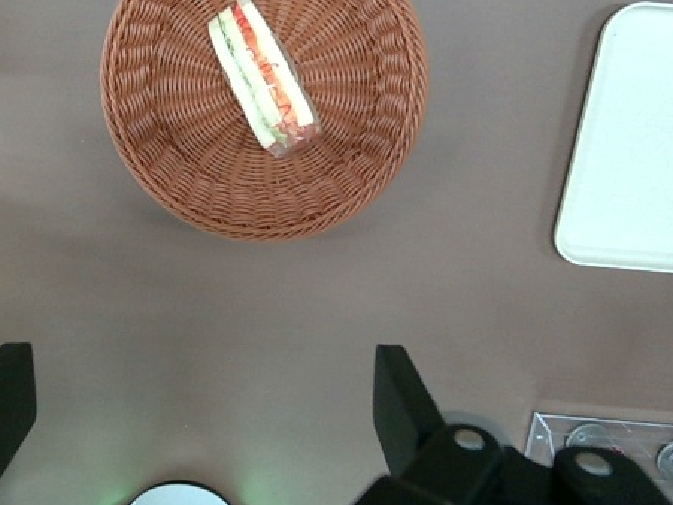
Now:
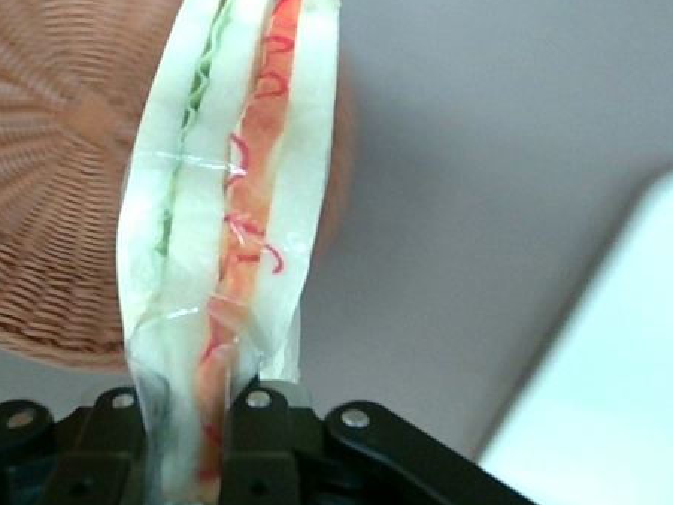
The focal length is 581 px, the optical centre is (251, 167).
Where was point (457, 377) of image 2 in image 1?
[523, 183]
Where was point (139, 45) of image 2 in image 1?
[278, 31]
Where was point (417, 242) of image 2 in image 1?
[473, 103]
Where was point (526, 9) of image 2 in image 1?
out of view
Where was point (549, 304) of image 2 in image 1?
[565, 117]
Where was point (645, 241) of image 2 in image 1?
[609, 59]
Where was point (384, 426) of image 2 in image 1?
on the gripper
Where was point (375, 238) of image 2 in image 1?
[447, 108]
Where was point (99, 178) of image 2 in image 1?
hidden
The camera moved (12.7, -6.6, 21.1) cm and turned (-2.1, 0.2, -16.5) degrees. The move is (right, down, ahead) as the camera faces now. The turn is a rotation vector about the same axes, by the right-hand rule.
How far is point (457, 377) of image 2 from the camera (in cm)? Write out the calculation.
Same point in image 1: (523, 183)
Lens distortion: small
Without the rotation = (523, 183) rotated by (2.1, -0.2, 16.5) degrees = (507, 238)
Disparity in y = 238 - 377 = -139 px
Pixels from centre = 238 - 167 = 71 px
Depth = (focal length * move down - pixels from centre * move ahead) / disparity = (581 * (-6.6) - 71 * 21.1) / (-139) = (-3834.6 - 1498.1) / (-139) = -5332.7 / (-139) = 38.4 cm
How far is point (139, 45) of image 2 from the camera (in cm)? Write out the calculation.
Same point in image 1: (278, 31)
Lens distortion: small
Without the rotation = (278, 31) rotated by (2.1, -0.2, 16.5) degrees = (317, 22)
Disparity in x = 317 - 139 = 178 px
Pixels from centre = 317 - 251 = 66 px
Depth = (focal length * move right - pixels from centre * move ahead) / disparity = (581 * 12.7 - 66 * 21.1) / 178 = (7378.7 - 1392.6) / 178 = 5986.1 / 178 = 33.6 cm
